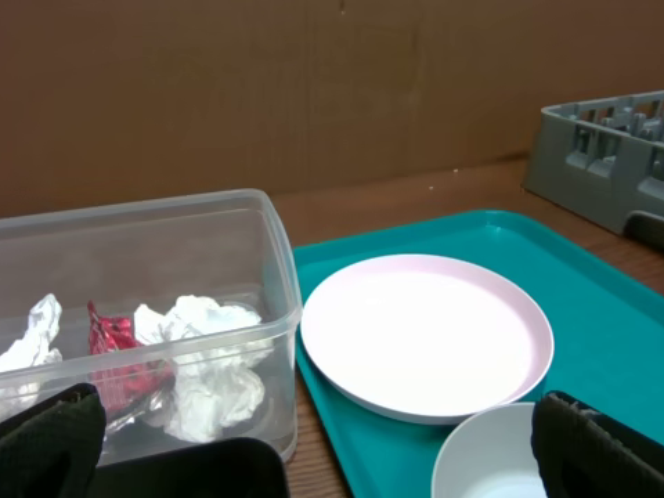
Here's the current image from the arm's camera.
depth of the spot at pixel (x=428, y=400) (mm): 300
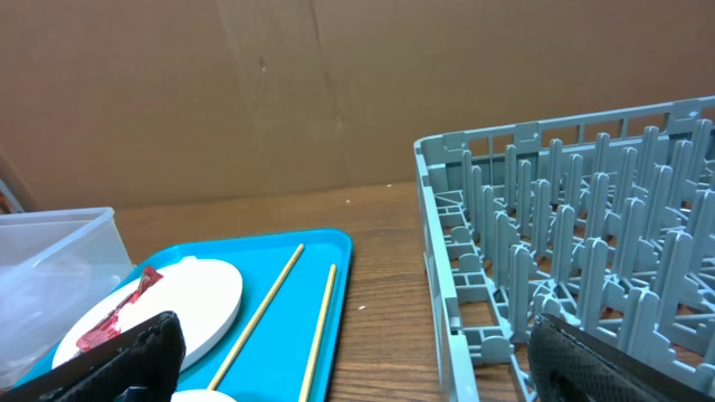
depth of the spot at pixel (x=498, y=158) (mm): 483
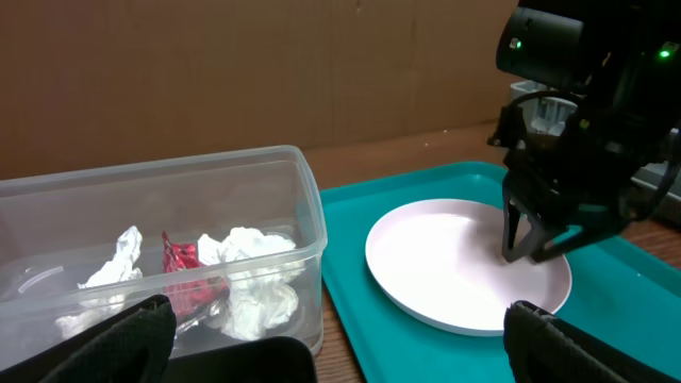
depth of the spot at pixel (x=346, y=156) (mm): 585
